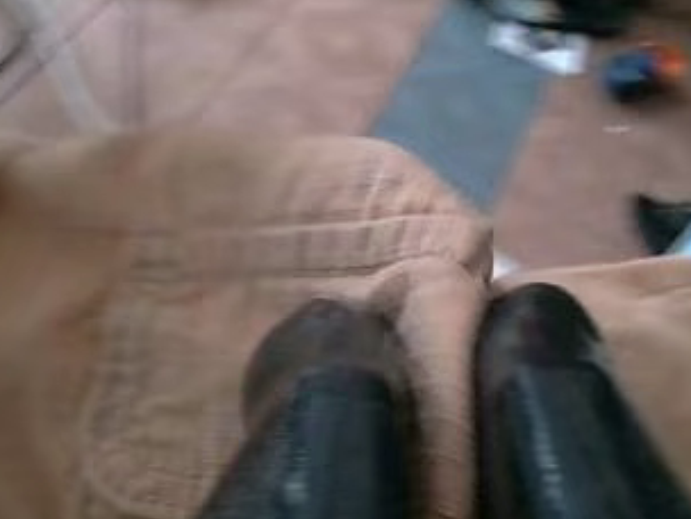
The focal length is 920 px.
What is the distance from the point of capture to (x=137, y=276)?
0.120m

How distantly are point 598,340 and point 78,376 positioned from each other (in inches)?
2.66

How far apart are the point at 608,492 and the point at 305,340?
28 mm

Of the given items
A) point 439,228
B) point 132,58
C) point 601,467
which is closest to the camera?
point 601,467

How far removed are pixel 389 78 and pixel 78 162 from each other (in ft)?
3.497

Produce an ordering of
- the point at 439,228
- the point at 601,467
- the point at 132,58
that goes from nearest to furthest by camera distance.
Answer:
the point at 601,467 → the point at 439,228 → the point at 132,58

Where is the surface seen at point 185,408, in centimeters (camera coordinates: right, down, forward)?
(-2.0, 1.8, 11.2)

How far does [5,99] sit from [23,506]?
0.999 m

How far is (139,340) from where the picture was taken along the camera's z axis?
0.117 meters

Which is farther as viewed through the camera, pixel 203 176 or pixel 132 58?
pixel 132 58

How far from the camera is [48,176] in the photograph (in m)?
0.124

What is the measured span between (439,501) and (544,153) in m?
1.106

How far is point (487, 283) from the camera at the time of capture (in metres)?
0.098

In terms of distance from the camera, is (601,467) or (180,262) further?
(180,262)

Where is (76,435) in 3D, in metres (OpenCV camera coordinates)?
(-0.034, 0.022, 0.114)

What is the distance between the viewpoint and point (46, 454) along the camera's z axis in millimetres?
113

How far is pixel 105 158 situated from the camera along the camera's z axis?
0.125 m

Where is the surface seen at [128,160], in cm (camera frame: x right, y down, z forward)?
(-3.0, -1.3, 12.5)

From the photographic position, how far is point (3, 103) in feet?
3.354

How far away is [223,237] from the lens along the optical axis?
120mm

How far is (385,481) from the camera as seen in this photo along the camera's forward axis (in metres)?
0.064
